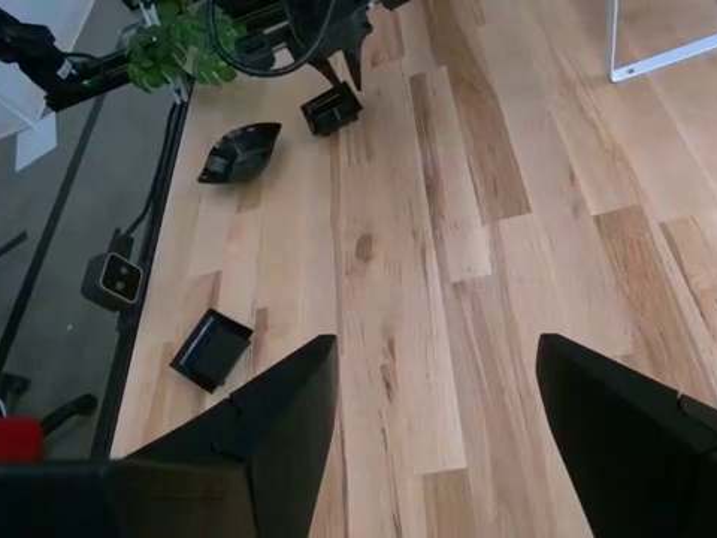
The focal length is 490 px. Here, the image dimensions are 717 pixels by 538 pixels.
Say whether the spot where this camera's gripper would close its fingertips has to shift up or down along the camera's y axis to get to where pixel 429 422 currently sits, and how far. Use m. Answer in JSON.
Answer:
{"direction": "down", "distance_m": 0.093}

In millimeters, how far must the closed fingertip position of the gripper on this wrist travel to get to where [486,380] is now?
258

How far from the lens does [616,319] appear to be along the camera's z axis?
33.2cm

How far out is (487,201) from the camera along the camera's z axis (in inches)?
16.74

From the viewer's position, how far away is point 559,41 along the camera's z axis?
49.1 cm

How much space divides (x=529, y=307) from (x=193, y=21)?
0.538 meters

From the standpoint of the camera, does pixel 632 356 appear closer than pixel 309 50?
Yes

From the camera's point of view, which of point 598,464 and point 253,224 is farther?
point 253,224

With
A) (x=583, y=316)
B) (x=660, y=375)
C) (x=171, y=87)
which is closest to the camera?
(x=660, y=375)

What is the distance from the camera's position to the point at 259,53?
477mm

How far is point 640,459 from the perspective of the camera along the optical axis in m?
0.066

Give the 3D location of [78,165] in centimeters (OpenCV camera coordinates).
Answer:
(-141.2, -52.6, 255.9)

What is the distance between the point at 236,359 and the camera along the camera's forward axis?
43.4 cm

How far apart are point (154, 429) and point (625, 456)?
446 millimetres

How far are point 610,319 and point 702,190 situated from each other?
0.131 m

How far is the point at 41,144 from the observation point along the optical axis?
2.849 metres

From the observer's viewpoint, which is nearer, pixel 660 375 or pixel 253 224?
pixel 660 375

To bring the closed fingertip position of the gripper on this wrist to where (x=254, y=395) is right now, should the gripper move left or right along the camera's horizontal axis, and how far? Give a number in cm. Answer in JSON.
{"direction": "left", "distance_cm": 3.6}

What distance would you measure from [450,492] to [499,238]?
0.203 m

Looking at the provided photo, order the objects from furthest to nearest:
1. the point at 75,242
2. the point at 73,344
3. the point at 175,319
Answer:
the point at 75,242 → the point at 73,344 → the point at 175,319

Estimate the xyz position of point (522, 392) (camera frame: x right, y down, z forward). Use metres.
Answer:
(0.116, 0.087, 0.333)

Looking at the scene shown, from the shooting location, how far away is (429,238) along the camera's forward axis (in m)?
0.430

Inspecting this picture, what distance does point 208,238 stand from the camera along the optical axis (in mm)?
542

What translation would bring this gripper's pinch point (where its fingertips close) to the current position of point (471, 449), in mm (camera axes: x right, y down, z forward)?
(58, 106, 220)

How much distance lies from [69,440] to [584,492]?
189.0 cm

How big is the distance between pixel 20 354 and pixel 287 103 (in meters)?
1.892

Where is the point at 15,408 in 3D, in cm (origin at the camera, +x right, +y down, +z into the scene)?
(-121.8, 49.9, 181.9)
